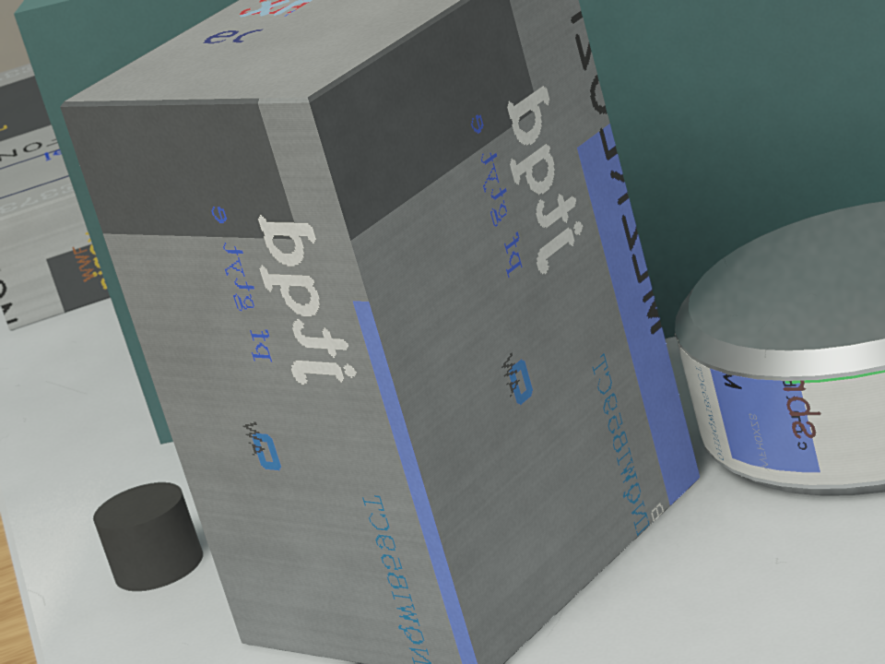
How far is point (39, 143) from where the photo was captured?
845 millimetres

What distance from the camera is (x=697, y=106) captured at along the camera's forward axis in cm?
63.7

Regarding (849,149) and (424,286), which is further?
(849,149)

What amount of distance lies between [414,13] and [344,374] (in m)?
0.072

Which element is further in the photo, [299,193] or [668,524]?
[668,524]

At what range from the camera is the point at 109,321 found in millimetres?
781

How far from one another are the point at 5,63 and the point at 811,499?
30.08 inches

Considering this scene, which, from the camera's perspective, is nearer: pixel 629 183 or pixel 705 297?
pixel 705 297

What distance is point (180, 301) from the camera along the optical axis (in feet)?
1.742

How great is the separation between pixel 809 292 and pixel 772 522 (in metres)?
0.053

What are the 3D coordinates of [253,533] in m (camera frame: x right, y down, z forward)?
(-0.040, 0.042, 0.552)

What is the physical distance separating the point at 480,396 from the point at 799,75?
15.2cm

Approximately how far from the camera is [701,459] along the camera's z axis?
596mm

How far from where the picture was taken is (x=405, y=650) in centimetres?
54.0

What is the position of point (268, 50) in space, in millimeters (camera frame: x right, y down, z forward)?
(-34, -56, 520)

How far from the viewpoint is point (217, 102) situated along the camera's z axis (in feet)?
1.633

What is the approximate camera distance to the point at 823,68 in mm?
631
